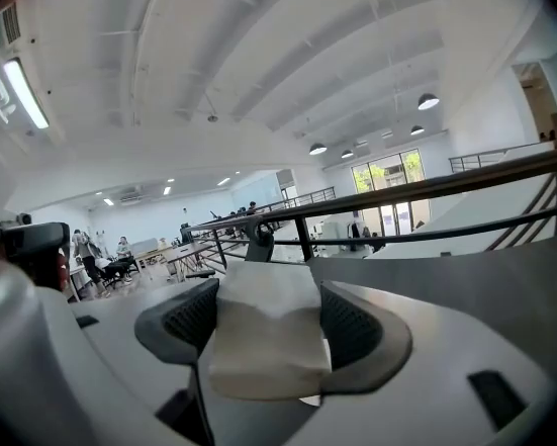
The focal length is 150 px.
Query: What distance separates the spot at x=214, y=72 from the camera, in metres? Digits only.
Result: 1.81
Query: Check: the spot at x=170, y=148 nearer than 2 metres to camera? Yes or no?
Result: No.
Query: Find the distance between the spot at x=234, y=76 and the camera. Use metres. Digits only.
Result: 2.28
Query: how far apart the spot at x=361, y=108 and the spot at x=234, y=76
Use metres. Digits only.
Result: 4.32
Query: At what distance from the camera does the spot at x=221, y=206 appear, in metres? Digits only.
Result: 6.79
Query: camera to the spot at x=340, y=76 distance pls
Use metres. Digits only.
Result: 2.79
